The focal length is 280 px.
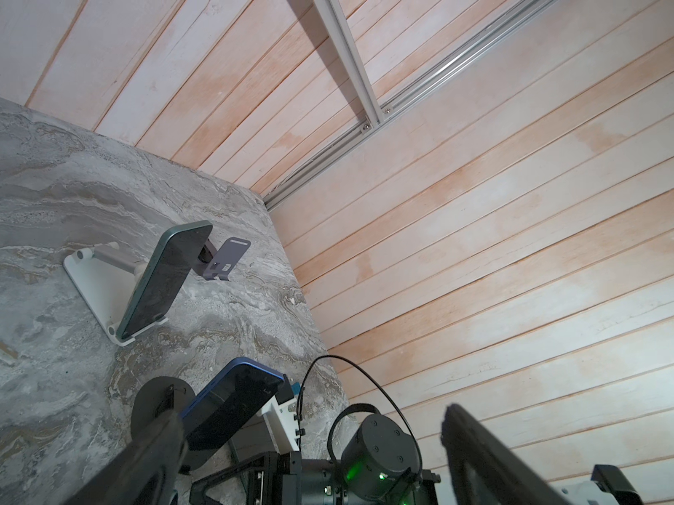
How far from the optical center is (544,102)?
2.222ft

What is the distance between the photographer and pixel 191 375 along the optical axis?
36.7 cm

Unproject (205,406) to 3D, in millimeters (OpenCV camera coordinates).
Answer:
(-126, 137, 255)

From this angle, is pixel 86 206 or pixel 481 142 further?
pixel 481 142

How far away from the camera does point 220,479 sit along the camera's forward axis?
0.914 ft

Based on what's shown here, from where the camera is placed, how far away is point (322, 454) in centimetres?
53.4

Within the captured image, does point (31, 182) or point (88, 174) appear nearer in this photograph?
point (31, 182)

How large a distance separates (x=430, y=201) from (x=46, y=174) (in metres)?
0.727

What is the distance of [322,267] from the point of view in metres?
0.832

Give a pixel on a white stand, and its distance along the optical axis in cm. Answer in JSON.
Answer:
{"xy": [90, 284], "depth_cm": 29.7}

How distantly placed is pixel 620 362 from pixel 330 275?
0.647 metres

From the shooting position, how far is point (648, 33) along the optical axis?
24.76 inches

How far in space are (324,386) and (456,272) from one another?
410mm

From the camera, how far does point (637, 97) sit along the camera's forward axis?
2.076 feet

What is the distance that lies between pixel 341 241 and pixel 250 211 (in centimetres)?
26.4

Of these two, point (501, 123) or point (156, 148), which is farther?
point (501, 123)

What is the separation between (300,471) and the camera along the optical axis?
0.943ft

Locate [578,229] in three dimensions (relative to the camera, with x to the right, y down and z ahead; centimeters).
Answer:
(51.0, -4.5, 65.8)
